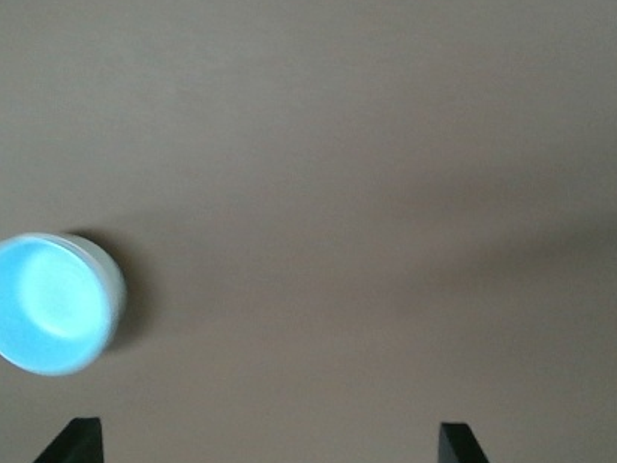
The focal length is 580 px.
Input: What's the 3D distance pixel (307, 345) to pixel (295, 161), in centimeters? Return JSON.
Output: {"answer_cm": 16.7}
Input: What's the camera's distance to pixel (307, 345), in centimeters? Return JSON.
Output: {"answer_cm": 52.7}
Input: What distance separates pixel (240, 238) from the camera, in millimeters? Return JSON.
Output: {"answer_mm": 513}
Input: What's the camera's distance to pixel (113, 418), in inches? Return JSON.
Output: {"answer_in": 22.5}
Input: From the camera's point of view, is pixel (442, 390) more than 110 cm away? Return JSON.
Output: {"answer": false}
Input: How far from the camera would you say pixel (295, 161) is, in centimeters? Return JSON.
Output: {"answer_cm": 49.1}
